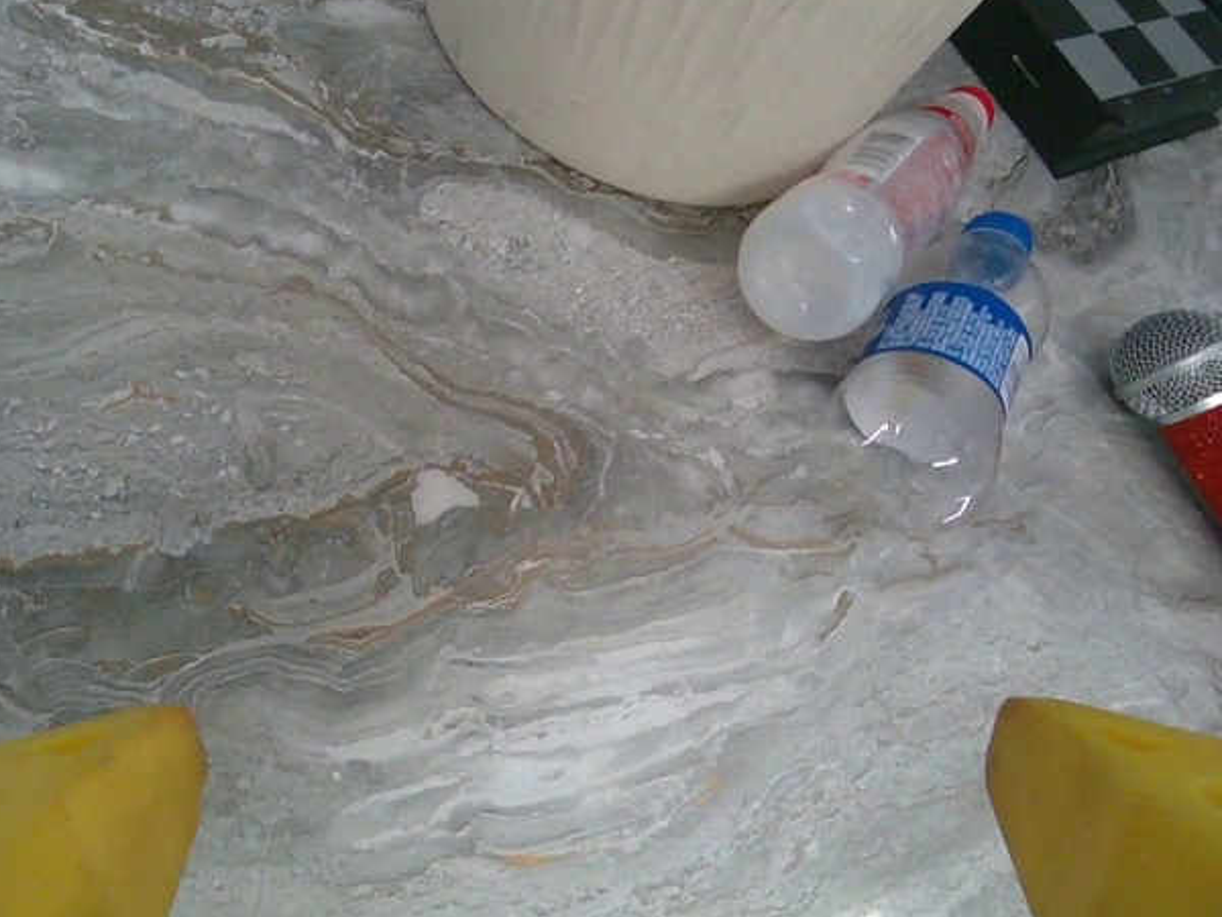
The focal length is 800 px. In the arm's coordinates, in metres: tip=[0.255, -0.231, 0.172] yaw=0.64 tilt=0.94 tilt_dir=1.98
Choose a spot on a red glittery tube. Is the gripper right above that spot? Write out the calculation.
Red glittery tube: at (1172, 386)
Spot straight below the gripper: (427, 802)
Error right in the picture: about 0.304 m
Error up in the picture: about 0.170 m
Picture right, in the arm's axes = (cos(yaw), sin(yaw)) = (cos(0.64), sin(0.64)) = (0.802, 0.597)
Picture up, in the arm's axes = (-sin(yaw), cos(yaw)) = (-0.597, 0.802)
Move = error right * picture right + error up * picture up = 0.304 * (0.802, 0.597) + 0.170 * (-0.597, 0.802) = (0.142, 0.318) m
New position = tip + move = (0.255, -0.231) + (0.142, 0.318) = (0.397, 0.087) m
Length of the move = sqrt(0.142^2 + 0.318^2) = 0.348 m
Lined up (within 0.02 m)? 0.348 >= 0.02, so no
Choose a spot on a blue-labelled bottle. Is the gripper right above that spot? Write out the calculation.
Blue-labelled bottle: at (941, 355)
Spot straight below the gripper: (427, 802)
Error right in the picture: about 0.158 m
Error up in the picture: about 0.144 m
Picture right, in the arm's axes = (cos(yaw), sin(yaw)) = (cos(0.64), sin(0.64)) = (0.802, 0.597)
Picture up, in the arm's axes = (-sin(yaw), cos(yaw)) = (-0.597, 0.802)
Move = error right * picture right + error up * picture up = 0.158 * (0.802, 0.597) + 0.144 * (-0.597, 0.802) = (0.041, 0.210) m
New position = tip + move = (0.255, -0.231) + (0.041, 0.210) = (0.296, -0.021) m
Length of the move = sqrt(0.041^2 + 0.210^2) = 0.214 m
Lined up (within 0.02 m)? 0.214 >= 0.02, so no
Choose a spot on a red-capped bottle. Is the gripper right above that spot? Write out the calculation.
Red-capped bottle: at (860, 221)
Spot straight below the gripper: (427, 802)
Error right in the picture: about 0.127 m
Error up in the picture: about 0.189 m
Picture right, in the arm's axes = (cos(yaw), sin(yaw)) = (cos(0.64), sin(0.64)) = (0.802, 0.597)
Picture up, in the arm's axes = (-sin(yaw), cos(yaw)) = (-0.597, 0.802)
Move = error right * picture right + error up * picture up = 0.127 * (0.802, 0.597) + 0.189 * (-0.597, 0.802) = (-0.011, 0.227) m
New position = tip + move = (0.255, -0.231) + (-0.011, 0.227) = (0.244, -0.004) m
Length of the move = sqrt((-0.011)^2 + 0.227^2) = 0.227 m
Lined up (within 0.02 m)? 0.227 >= 0.02, so no
